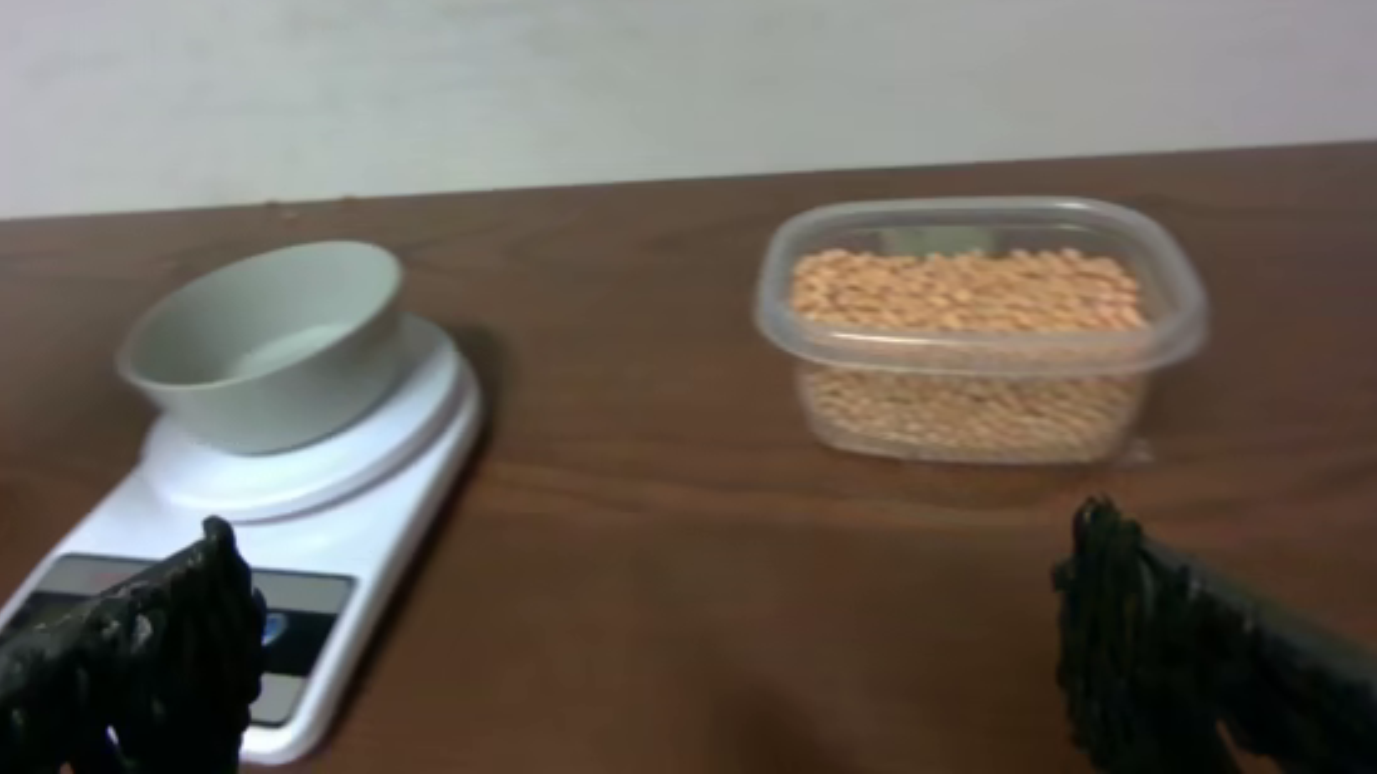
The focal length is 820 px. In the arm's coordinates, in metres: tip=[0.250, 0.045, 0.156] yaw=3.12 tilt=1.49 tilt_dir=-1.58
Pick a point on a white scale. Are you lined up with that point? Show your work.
White scale: at (332, 501)
Going straight down, the gripper lands: below the picture
Offset right in the picture ~ -0.151 m
Offset up in the picture ~ 0.186 m
Picture right, in the arm's axes = (cos(yaw), sin(yaw)) = (cos(3.12), sin(3.12)) = (-1.000, 0.022)
Picture up, in the arm's axes = (-sin(yaw), cos(yaw)) = (-0.022, -1.000)
Move = offset right * picture right + offset up * picture up = -0.151 * (-1.000, 0.022) + 0.186 * (-0.022, -1.000) = (0.147, -0.189) m
Goal = tip + move = (0.250, 0.045) + (0.147, -0.189) = (0.397, -0.144) m
Length of the move = sqrt(0.147**2 + (-0.189)**2) = 0.239 m
Lined up (within 0.02 m)? 0.239 >= 0.02, so no
